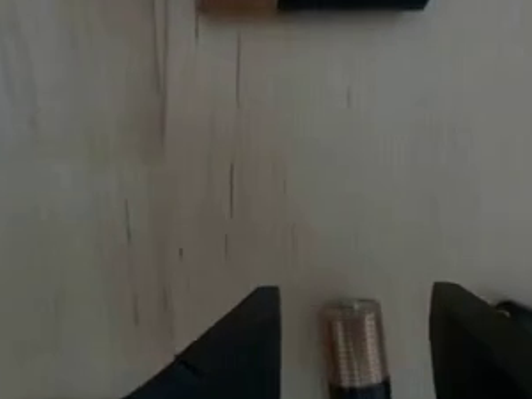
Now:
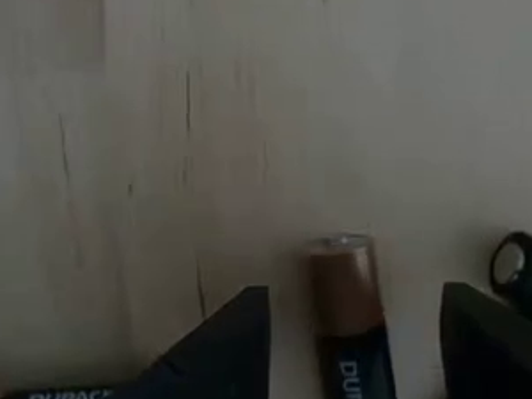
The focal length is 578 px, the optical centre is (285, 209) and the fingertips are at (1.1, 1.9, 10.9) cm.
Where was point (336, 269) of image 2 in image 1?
[348, 330]
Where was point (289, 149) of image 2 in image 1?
[314, 226]
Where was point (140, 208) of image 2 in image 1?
[188, 273]
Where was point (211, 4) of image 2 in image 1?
[255, 103]
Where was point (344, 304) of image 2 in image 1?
[354, 359]
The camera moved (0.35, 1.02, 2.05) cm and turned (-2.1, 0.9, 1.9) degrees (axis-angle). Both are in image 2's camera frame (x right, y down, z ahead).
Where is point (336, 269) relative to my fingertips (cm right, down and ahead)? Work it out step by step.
Same point in image 1: (348, 330)
Lens distortion: small
Corrected for the turn = (348, 330) rotated by (2.1, -0.9, -1.9) degrees = (342, 306)
Shift in y = 306 − 269 = 37 px
Pixels from centre = 306 − 209 = 97 px
Depth = (focal length × move down − pixels from centre × move ahead) ÷ shift = (578 × 1.02 − 97 × 2.05) ÷ 37 = (589.56 − 198.85) ÷ 37 = 390.71 ÷ 37 = 10.6 cm
Right of the camera = (x − centre x) × depth ÷ focal length = (336 − 285) × 10.6 ÷ 578 = 0.9 cm
Down from the camera = (y − centre y) × depth ÷ focal length = (269 − 209) × 10.6 ÷ 578 = 1.1 cm
From the fingertips = (right, down, depth) − fingertips = (0.9, 1.1, 10.6) − (1.1, 1.9, 10.9) = (-0.2, -0.8, -0.3) cm
Between the fingers? yes
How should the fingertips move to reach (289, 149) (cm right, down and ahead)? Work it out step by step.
Same point in image 1: (314, 226)
Lens distortion: small
Corrected for the turn = (314, 226) rotated by (2.1, -0.9, -1.9) degrees = (305, 204)
Shift in y = 204 − 149 = 55 px
Pixels from centre = 204 − 209 = -5 px
Depth = (focal length × move down − pixels from centre × move ahead) ÷ shift = (578 × 1.02 − (-5) × 2.05) ÷ 55 = (589.56 − (-10.25)) ÷ 55 = 599.81 ÷ 55 = 10.9 cm
Right of the camera = (x − centre x) × depth ÷ focal length = (289 − 285) × 10.9 ÷ 578 = 0.1 cm
Down from the camera = (y − centre y) × depth ÷ focal length = (149 − 209) × 10.9 ÷ 578 = -1.1 cm
From the fingertips = (right, down, depth) − fingertips = (0.1, -1.1, 10.9) − (1.1, 1.9, 10.9) = (-1.0, -3.0, 0.0) cm
Between the fingers? no
